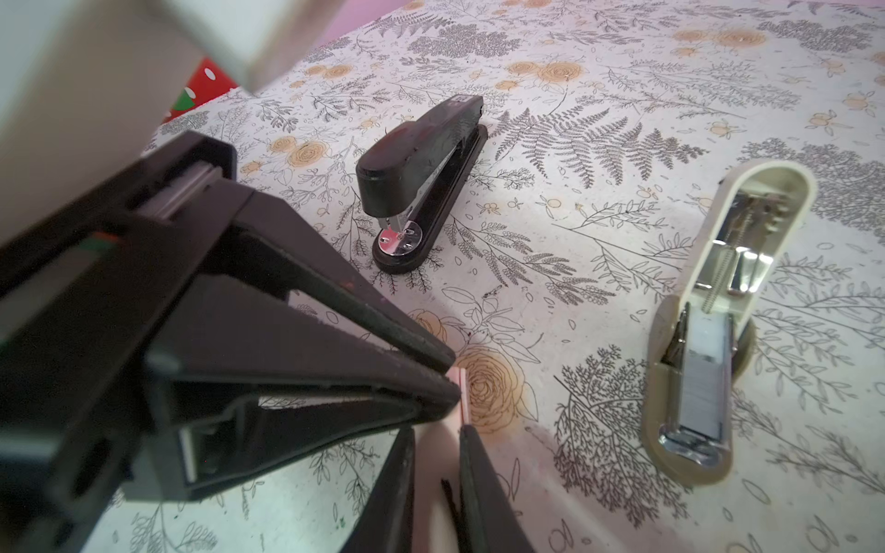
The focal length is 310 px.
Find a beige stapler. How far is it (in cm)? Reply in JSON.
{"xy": [702, 340], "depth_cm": 12.2}
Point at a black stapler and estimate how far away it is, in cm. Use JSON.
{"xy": [413, 171], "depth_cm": 16.6}
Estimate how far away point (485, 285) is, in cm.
17.9
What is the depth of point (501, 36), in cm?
40.0
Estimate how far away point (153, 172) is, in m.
0.079
